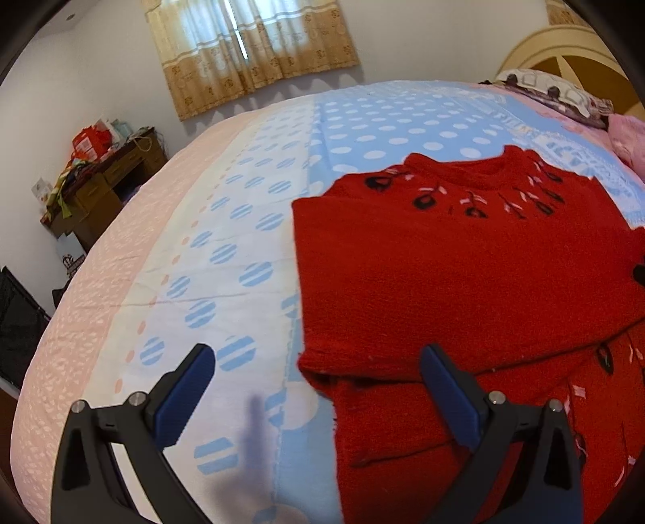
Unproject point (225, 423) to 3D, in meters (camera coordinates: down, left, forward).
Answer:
(0.088, 0.053, 0.121)

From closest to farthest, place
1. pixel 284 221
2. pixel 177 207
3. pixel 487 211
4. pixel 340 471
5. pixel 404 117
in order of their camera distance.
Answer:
pixel 340 471 < pixel 487 211 < pixel 284 221 < pixel 177 207 < pixel 404 117

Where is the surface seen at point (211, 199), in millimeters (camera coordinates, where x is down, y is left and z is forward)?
(-113, 154, 333)

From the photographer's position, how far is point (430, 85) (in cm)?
69.8

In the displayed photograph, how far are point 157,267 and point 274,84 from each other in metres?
1.970

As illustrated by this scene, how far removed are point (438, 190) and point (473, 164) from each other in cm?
7.5

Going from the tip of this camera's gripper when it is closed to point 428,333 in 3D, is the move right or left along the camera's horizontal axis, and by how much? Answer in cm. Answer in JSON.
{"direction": "right", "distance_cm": 5.7}

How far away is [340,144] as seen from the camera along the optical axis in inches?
13.93

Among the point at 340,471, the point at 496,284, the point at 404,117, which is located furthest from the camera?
the point at 404,117

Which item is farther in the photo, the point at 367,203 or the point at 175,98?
the point at 175,98

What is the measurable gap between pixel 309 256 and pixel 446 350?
4.15 inches

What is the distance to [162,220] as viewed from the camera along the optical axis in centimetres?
33.6

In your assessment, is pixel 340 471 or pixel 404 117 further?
pixel 404 117

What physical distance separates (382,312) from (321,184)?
7.67 inches

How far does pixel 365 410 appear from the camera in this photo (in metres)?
0.100

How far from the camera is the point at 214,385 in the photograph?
14.0cm

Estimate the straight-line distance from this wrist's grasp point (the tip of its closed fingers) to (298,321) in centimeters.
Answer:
3.3

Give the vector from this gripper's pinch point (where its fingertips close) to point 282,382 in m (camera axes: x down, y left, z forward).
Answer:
(0.028, 0.019, 0.004)

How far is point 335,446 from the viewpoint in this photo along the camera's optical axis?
0.101m

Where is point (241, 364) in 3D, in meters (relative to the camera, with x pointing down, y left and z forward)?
(0.058, 0.048, 0.148)

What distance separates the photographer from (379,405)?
0.100m

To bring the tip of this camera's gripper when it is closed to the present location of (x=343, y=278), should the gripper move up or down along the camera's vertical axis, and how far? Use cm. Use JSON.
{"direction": "up", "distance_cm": 3.3}

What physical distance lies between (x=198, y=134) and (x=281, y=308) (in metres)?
2.287

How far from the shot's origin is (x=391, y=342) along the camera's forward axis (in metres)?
0.113

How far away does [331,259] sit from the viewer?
16.0 cm

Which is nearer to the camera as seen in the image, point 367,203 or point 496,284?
point 496,284

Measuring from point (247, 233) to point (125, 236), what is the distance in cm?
29.7
